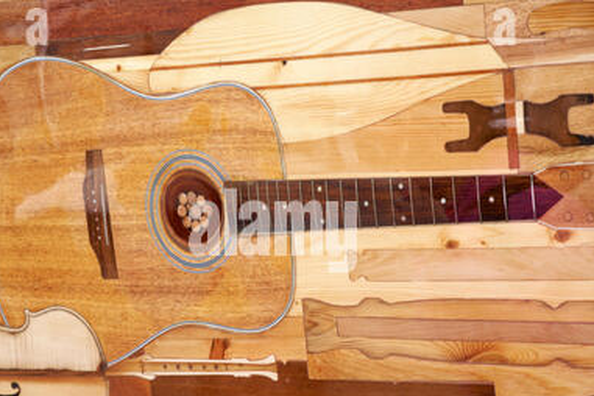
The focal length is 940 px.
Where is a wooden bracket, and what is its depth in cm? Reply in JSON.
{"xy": [532, 122], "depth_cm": 128.1}
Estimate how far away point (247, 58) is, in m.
1.358
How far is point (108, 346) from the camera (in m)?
1.456
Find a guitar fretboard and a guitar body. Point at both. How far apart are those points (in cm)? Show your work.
Guitar fretboard: pixel (392, 200), depth ≈ 132.7 cm
Guitar body: pixel (127, 178), depth ≈ 141.2 cm
Difference across the image ≈ 38.7 cm
Depth difference = 141.2 - 132.7 = 8.5 cm
Distance = sqrt(difference across the image^2 + depth difference^2) = sqrt(38.7^2 + 8.5^2) = 39.6 cm
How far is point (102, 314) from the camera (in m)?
1.448
